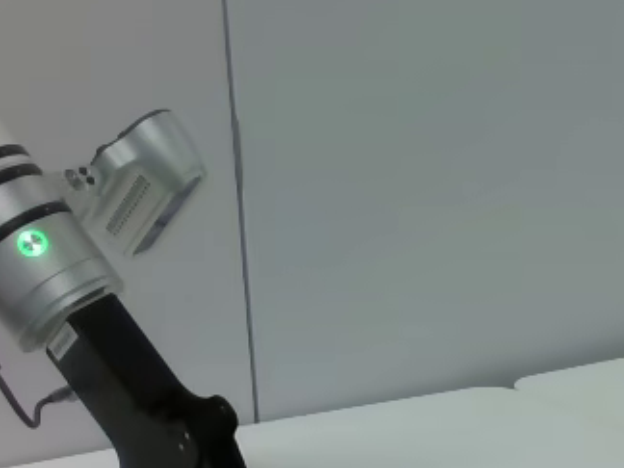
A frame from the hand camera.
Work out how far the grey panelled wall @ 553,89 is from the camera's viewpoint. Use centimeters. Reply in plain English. Maybe 97 centimetres.
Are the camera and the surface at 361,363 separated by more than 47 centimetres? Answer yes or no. yes
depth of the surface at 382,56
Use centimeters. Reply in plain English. About 91 centimetres.
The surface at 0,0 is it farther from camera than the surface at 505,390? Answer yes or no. no
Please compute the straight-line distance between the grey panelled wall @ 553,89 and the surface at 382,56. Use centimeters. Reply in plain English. Estimated: 16 centimetres.
